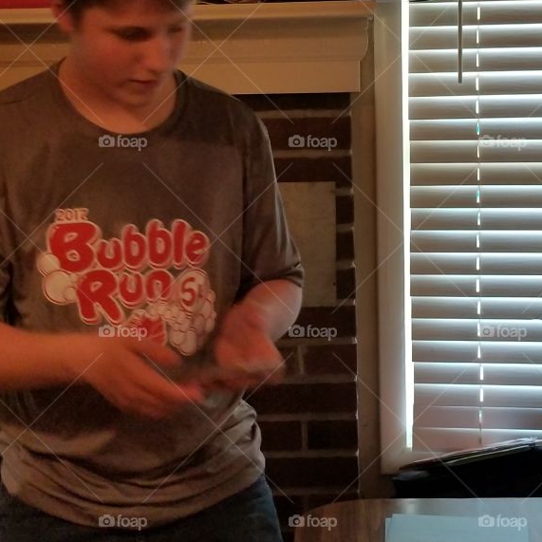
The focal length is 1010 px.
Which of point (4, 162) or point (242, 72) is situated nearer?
point (4, 162)

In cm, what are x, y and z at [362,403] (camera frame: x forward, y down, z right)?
(222, 29, 20)

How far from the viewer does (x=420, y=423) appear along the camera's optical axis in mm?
2219

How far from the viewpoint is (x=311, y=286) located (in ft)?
6.86

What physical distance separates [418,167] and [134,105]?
0.95m

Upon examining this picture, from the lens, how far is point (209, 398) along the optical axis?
1346 millimetres

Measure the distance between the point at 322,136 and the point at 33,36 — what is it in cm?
61

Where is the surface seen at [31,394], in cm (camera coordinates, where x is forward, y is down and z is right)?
(132, 16, -31)

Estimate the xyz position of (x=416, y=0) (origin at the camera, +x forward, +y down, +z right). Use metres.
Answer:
(2.11, -0.56, 0.30)

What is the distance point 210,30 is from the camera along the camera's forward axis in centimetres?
200

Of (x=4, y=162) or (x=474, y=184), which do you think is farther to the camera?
(x=474, y=184)

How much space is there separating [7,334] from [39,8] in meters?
0.95

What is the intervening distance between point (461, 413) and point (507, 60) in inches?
30.0

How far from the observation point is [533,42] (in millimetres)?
2110

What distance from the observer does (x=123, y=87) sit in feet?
4.43

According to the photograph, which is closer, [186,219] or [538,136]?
[186,219]

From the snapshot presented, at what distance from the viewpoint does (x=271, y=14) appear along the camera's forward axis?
76.9 inches

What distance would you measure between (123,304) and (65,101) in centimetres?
28

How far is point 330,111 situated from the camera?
80.8 inches

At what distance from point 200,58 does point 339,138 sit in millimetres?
319

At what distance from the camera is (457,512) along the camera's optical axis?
155 cm
